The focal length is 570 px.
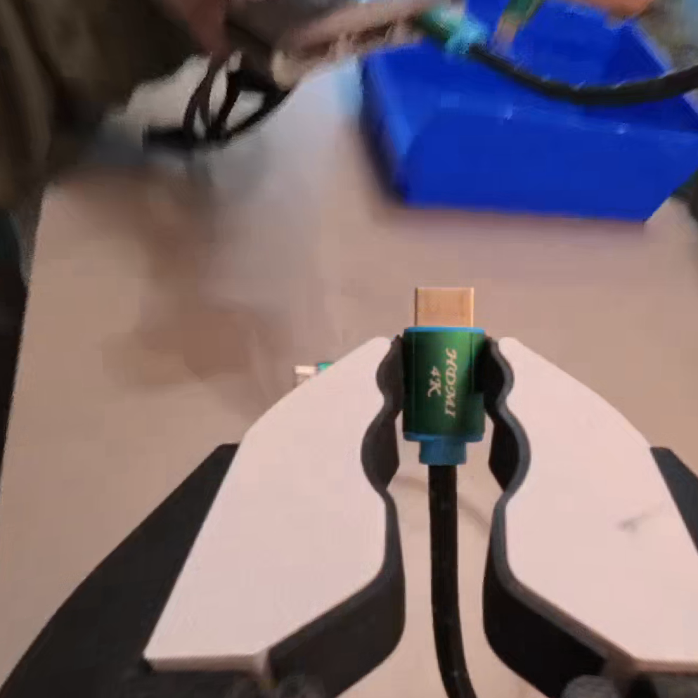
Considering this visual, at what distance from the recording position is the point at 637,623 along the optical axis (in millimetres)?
60

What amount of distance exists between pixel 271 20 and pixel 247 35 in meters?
0.013

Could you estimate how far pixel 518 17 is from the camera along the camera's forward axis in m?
0.309

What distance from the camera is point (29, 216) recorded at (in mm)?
434

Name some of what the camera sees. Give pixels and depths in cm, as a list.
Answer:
- blue bin (531, 138): 43.8 cm

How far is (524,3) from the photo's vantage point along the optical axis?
0.294 m

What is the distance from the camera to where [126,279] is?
1.298 feet

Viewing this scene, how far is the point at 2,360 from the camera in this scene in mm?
379

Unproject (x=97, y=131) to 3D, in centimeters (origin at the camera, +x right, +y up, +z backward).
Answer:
(-17.6, 15.8, -46.9)

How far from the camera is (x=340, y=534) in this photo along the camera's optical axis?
0.255ft

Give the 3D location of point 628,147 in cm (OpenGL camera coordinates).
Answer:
(24.0, 16.9, -45.4)

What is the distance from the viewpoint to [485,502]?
1.098 feet
